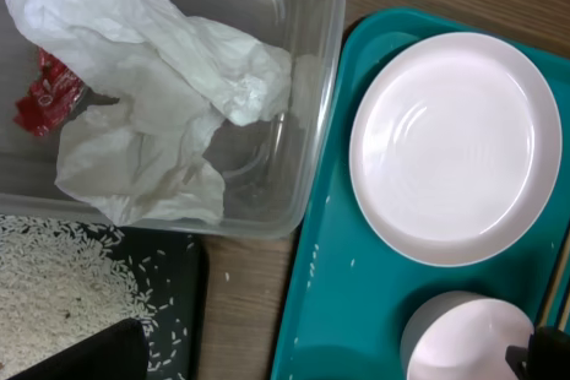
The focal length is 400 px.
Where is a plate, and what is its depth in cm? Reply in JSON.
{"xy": [455, 145], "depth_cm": 33.2}
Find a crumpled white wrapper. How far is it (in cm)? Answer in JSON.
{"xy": [156, 114], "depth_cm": 23.0}
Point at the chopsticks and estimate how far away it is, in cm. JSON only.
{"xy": [565, 261], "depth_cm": 37.7}
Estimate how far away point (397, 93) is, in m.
0.312
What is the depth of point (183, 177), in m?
0.210
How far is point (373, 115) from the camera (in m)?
0.309
